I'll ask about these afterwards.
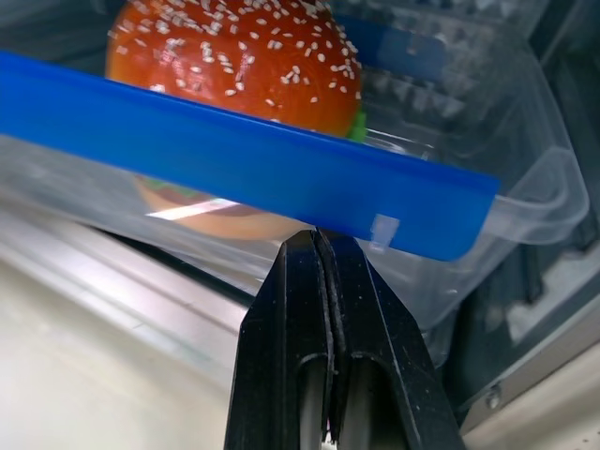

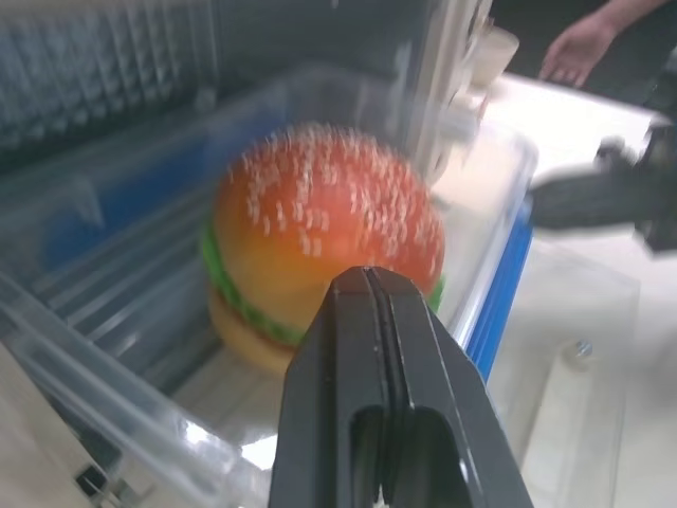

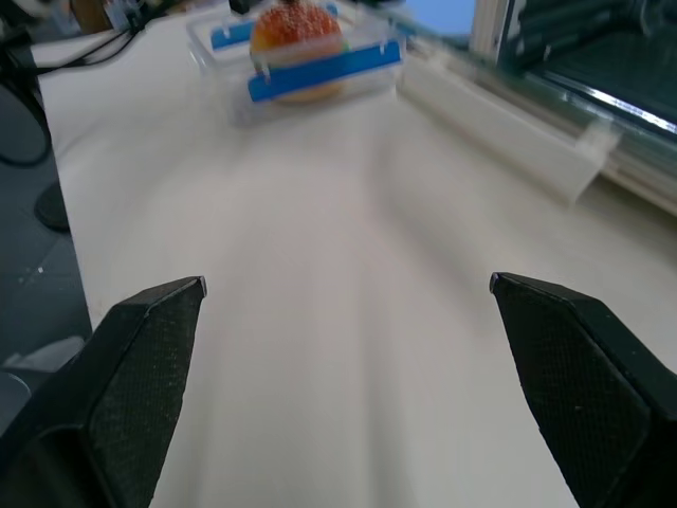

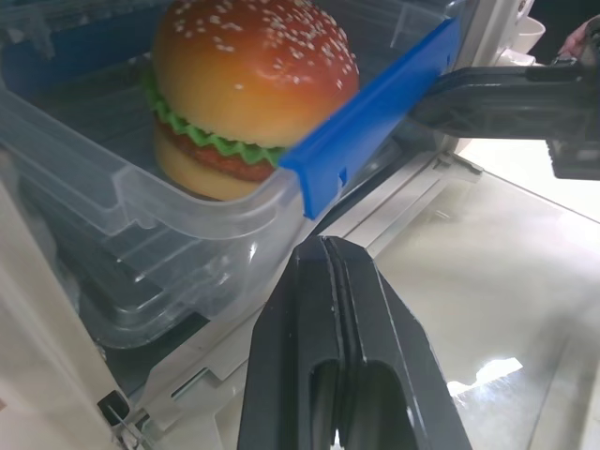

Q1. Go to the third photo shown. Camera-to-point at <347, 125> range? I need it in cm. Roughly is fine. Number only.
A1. 37

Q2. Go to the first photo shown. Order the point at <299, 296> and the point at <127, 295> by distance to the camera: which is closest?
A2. point at <299, 296>

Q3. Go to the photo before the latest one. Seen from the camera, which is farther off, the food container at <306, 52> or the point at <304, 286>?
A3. food container at <306, 52>

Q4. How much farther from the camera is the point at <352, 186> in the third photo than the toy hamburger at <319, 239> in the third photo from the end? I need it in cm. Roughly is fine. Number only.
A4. 19

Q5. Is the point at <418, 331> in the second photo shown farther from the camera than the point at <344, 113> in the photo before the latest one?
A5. no

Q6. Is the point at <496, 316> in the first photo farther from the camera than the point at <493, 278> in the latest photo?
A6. no

